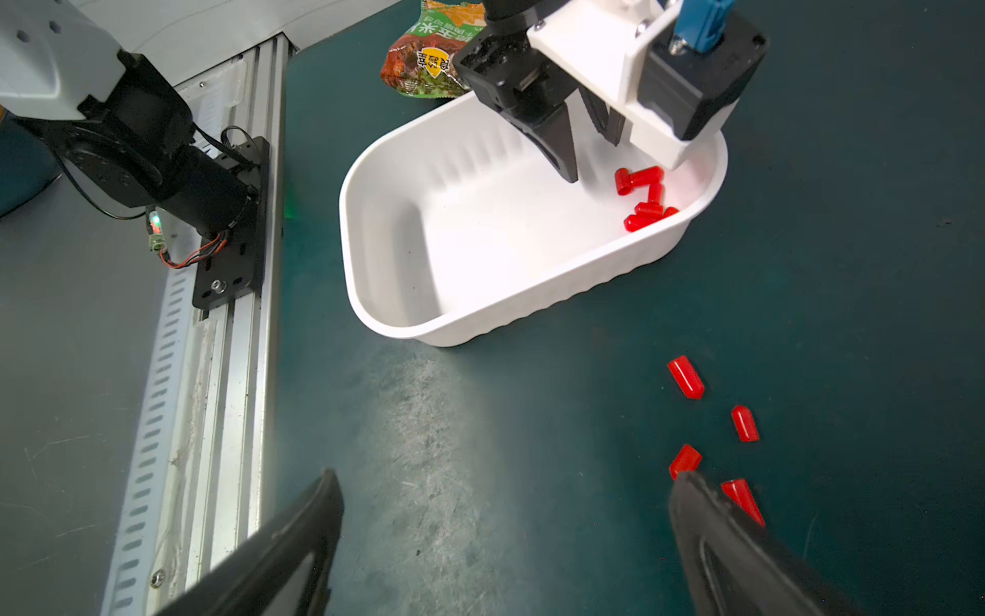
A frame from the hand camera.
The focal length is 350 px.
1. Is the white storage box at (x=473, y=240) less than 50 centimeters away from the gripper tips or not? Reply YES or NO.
YES
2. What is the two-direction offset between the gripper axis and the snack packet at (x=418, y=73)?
8.4 centimeters to the left, 12.3 centimeters up
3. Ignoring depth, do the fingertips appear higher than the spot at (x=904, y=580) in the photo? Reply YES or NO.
YES
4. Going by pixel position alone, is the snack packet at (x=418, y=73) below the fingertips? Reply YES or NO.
NO
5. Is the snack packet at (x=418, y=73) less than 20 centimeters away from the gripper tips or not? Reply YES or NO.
NO
